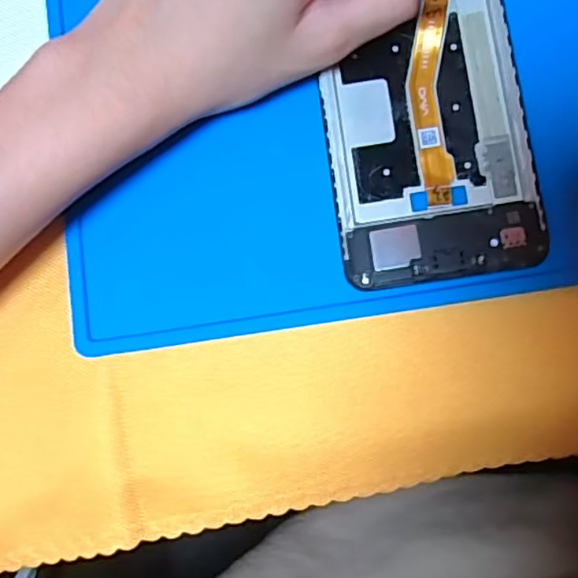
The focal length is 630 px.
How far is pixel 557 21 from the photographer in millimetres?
220

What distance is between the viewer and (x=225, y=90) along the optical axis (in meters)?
0.214

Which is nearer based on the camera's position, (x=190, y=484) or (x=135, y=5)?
(x=135, y=5)

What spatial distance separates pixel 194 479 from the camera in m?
0.238

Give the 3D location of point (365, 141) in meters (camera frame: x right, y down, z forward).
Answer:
(0.028, -0.054, 0.225)

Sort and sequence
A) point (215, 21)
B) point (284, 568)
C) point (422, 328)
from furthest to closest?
point (284, 568) → point (422, 328) → point (215, 21)

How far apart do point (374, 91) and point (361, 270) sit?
66 mm

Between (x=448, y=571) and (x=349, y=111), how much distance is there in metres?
0.268

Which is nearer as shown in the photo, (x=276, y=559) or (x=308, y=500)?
(x=308, y=500)

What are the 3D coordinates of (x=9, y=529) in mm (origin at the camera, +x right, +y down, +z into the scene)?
(-102, 87, 251)

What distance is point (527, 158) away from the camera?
213mm

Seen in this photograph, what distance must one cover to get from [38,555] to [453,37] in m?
0.244

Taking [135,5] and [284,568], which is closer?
[135,5]

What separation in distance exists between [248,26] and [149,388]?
132 mm

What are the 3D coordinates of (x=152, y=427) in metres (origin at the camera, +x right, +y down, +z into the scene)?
(-0.049, 0.050, 0.239)

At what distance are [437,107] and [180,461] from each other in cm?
15.8

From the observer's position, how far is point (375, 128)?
225 millimetres

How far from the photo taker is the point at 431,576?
0.360 meters

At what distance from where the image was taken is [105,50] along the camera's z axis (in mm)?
208

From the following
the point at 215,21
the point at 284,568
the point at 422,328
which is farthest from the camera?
the point at 284,568

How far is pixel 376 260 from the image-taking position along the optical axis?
21.6 centimetres

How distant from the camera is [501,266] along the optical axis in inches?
8.27

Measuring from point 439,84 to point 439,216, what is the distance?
50 millimetres
